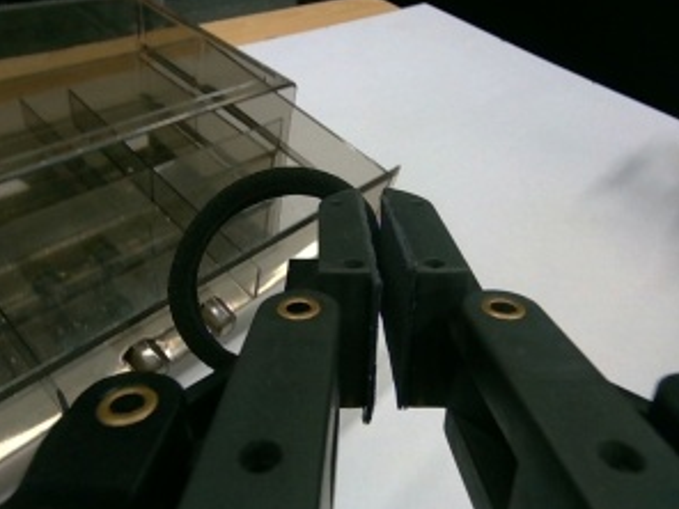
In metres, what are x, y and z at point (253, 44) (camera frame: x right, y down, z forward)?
(-0.089, -0.218, 0.512)

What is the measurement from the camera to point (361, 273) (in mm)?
82

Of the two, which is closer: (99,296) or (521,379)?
(521,379)

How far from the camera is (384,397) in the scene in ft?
0.806

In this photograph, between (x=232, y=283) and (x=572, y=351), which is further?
(x=232, y=283)

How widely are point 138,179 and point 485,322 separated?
16.5cm

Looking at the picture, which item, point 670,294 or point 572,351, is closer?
point 572,351

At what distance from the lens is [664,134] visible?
1.723 feet

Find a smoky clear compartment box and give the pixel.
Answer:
(21, 186)

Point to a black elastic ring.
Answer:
(191, 253)

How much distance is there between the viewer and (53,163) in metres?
0.168

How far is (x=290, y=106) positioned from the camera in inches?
9.33

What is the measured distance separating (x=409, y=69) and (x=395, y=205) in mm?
472

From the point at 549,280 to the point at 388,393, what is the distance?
15.0 centimetres

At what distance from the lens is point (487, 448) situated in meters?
0.075

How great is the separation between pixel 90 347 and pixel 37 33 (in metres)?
0.205

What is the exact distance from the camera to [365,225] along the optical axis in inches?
3.88

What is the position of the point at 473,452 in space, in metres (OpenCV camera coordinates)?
(0.021, 0.030, 0.076)

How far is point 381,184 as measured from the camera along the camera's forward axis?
0.679 ft
